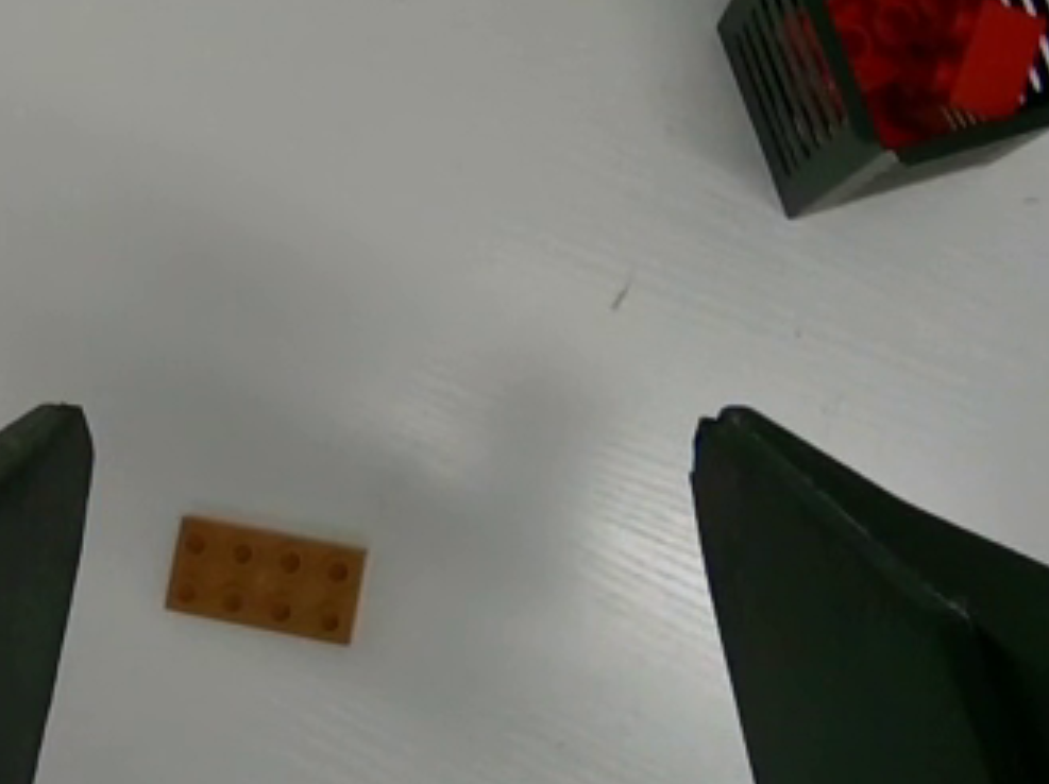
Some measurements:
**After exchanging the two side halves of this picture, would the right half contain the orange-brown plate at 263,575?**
yes

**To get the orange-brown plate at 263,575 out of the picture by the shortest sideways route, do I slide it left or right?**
left

